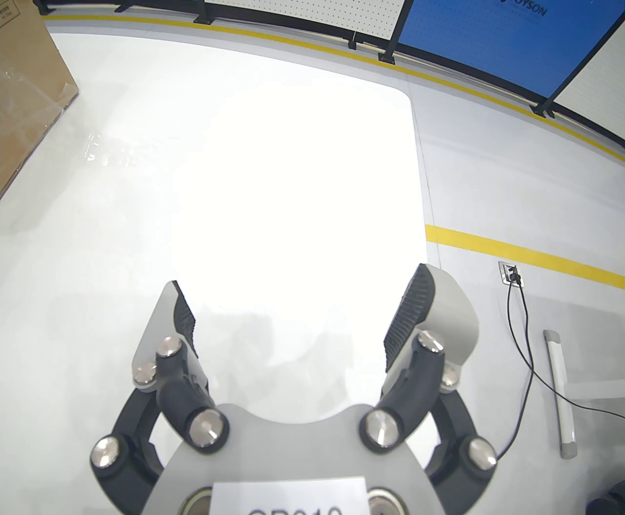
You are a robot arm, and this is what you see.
Q: distance between the floor socket at 507,273 and the surface at 457,145? No need to be exact.
860 millimeters
How far away from the viewer does the surface at 96,384 sit? No need to be exact.
160 millimeters
Let me know the depth of the floor socket at 507,273. No need to be exact.
1070 millimeters
Guess how far the surface at 80,66 is from the lens. No need to be exact.
303 millimeters
please estimate depth for the surface at 457,145
No need to be exact.
1416 millimeters
ok so the surface at 43,314 and the surface at 131,65, which one is further away from the camera in this shot
The surface at 131,65
